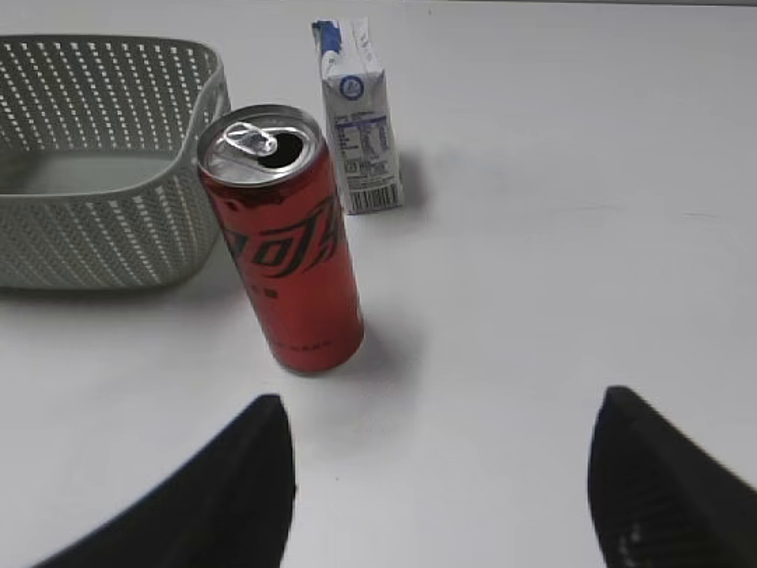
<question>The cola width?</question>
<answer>That'd be about 5.3 cm.</answer>
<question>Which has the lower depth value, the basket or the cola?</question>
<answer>Pretty sure it's the cola.</answer>
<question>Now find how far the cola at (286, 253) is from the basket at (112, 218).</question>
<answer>I'd say 11.5 cm.</answer>
